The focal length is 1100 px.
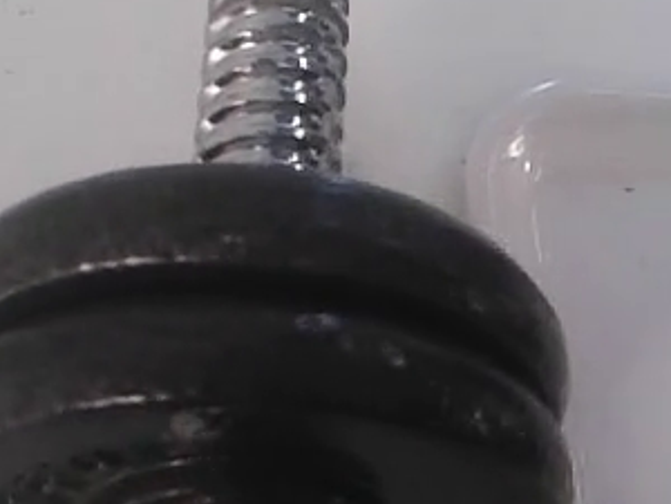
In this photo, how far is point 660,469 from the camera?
0.226 meters

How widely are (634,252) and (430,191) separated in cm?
4.9

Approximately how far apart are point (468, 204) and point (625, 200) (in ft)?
0.128

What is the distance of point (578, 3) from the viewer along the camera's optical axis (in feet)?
0.916

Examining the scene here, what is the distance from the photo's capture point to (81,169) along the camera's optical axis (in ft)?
0.746

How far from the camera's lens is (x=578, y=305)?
240 millimetres

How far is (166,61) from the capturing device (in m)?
0.244

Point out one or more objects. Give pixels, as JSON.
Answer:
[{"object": "outer plate", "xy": [235, 260]}]

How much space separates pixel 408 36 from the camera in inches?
10.34

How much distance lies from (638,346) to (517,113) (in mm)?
61

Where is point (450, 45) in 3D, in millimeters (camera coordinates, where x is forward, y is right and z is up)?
(264, 27, 49)

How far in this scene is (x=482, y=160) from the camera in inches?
9.88

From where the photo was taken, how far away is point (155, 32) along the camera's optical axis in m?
0.247

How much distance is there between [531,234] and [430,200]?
0.078ft

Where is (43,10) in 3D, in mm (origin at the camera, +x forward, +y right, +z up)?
(243, -63, 52)
